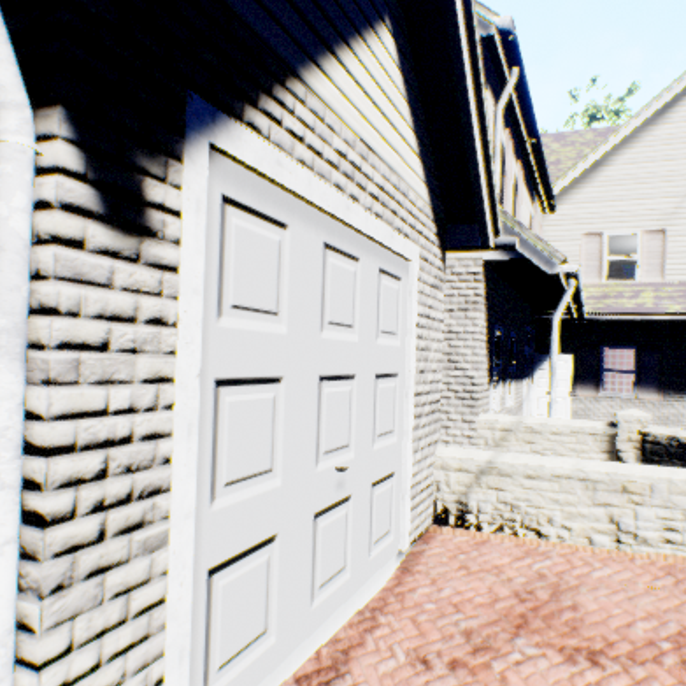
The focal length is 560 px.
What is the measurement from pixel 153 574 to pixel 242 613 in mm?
887

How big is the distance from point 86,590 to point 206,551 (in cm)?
75

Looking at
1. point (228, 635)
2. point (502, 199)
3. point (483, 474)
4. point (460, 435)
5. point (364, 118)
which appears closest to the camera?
point (228, 635)

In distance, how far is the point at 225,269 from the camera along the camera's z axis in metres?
2.84

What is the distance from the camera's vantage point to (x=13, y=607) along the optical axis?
1.84m

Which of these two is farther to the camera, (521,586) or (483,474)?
(483,474)

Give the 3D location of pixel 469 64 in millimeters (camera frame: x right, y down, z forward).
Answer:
(1182, -2580, 5206)

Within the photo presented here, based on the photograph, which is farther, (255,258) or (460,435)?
(460,435)

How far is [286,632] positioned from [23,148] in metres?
2.98

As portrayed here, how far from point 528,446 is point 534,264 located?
2.91m

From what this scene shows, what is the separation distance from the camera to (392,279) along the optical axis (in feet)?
16.7

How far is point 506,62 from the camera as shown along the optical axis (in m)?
9.09

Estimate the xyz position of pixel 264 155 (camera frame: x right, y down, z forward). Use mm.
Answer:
(-413, -998, 3041)

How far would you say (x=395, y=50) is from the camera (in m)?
4.90

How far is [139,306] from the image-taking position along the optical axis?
2252 millimetres

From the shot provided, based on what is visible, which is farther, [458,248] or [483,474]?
[458,248]

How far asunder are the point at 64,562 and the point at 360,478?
110 inches

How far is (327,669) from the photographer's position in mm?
3749

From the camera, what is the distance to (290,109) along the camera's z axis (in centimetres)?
328

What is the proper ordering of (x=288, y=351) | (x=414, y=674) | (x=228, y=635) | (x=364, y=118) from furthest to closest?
(x=364, y=118)
(x=414, y=674)
(x=288, y=351)
(x=228, y=635)

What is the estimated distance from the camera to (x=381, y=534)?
4992mm

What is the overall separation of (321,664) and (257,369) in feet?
7.16

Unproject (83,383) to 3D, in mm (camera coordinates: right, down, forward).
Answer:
(-907, 144, 2018)
